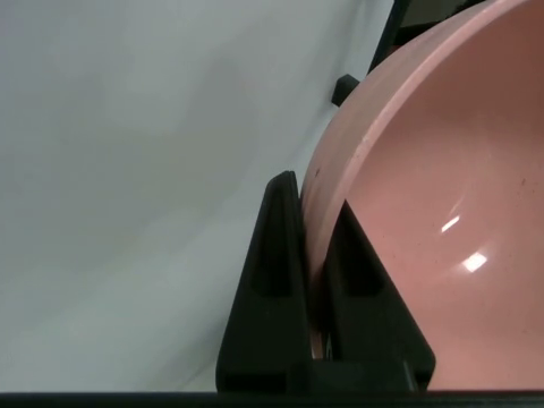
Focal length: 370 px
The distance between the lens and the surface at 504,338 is 15.3 centimeters.
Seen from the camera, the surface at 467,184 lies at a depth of 15.9 centimeters.
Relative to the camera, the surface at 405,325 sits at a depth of 7.0 centimeters.
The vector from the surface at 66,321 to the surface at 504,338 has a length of 21.8 centimeters.
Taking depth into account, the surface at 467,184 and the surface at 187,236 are 16.0 centimeters apart.
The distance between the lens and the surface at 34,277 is 16.7 centimeters.
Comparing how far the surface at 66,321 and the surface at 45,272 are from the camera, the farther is the surface at 66,321.
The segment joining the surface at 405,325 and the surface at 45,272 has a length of 16.3 centimeters.
